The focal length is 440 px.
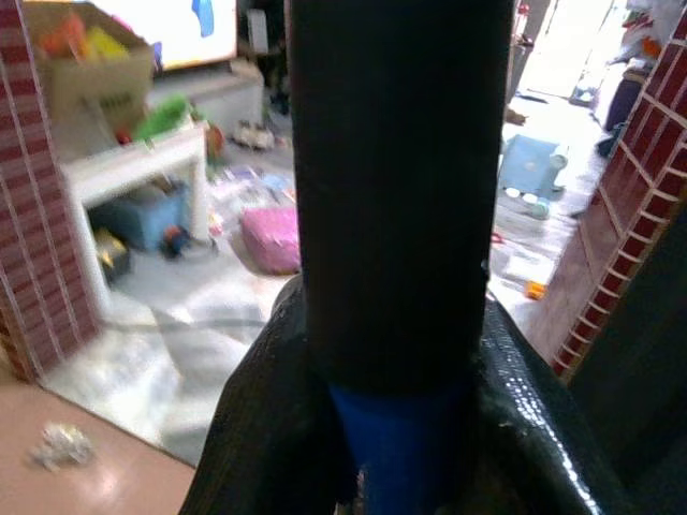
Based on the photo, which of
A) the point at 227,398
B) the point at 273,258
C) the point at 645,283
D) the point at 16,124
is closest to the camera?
the point at 227,398

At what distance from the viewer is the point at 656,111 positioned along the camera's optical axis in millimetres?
407

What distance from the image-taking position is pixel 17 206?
0.76 metres

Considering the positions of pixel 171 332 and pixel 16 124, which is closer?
pixel 16 124

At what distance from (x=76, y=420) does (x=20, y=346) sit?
0.18 m

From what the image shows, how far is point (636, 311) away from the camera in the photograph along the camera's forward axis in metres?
0.38

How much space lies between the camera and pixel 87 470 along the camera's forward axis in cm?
79.7

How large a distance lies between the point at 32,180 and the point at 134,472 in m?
0.56

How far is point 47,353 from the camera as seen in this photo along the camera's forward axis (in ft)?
3.00

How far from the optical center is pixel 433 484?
6.3 cm

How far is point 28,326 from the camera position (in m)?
0.85

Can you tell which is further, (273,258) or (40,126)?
(273,258)

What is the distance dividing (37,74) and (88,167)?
0.768 ft

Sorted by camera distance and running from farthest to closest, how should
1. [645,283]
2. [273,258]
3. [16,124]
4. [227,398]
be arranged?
[273,258] → [16,124] → [645,283] → [227,398]

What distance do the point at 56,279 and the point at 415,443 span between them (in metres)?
1.01

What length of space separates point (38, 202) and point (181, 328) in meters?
0.43

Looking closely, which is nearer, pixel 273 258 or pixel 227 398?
pixel 227 398

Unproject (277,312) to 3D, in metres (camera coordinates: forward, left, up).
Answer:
(0.072, 0.011, -0.010)

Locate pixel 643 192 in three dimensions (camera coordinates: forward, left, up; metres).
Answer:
(0.378, -0.258, 0.054)

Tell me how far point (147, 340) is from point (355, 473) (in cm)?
110.3

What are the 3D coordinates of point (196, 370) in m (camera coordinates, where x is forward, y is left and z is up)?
(0.991, 0.337, -0.263)

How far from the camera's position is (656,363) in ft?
1.30

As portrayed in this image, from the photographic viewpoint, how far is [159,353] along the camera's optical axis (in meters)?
1.01
